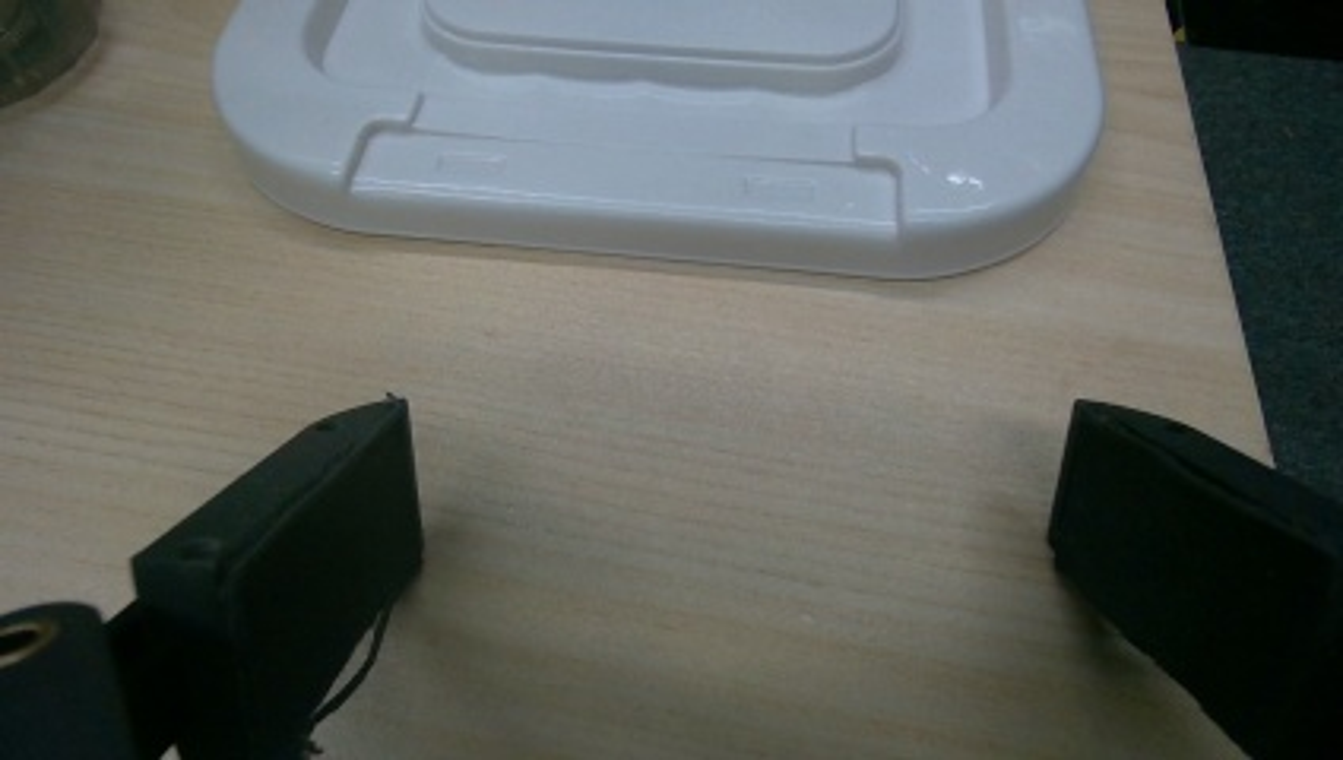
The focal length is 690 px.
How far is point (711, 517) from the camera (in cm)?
10.2
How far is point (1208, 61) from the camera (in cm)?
105.9
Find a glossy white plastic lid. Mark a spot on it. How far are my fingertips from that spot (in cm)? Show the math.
Where the fingertips would meet: at (725, 419), depth: about 11.2 cm
Glossy white plastic lid: at (856, 137), depth: about 11.9 cm
Forward = object depth - fingertip depth = 11.9 - 11.2 = 0.7 cm
Right of the fingertips: about 2.3 cm
Down from the fingertips: about -4.8 cm
Straight-line distance = sqrt(forward^2 + right^2 + down^2) = sqrt(0.7^2 + 2.3^2 + (-4.8)^2) = 5.4 cm
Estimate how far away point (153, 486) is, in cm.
10.4
